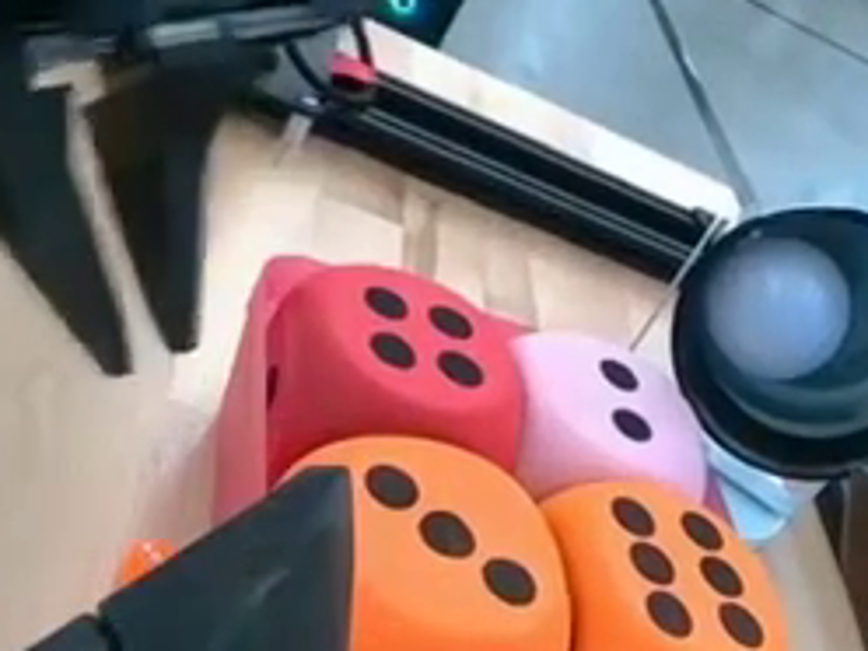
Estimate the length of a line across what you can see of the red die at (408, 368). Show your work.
True size ≈ 8.6 cm
Opposite edges: (268, 373), (513, 366)
Size in pixels = √((513 - 268)² + (373 - 366)²) = 245 px
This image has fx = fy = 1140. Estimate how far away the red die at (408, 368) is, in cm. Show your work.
Distance = focal length · true size / size in pixels = 1140 · 8.6 / 245 = 40.0 cm
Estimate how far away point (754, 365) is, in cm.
46.1
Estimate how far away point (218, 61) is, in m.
0.276
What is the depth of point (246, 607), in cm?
7.6
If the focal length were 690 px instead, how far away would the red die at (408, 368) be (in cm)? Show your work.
Distance = focal length · true size / size in pixels = 690 · 8.6 / 245 = 24.2 cm
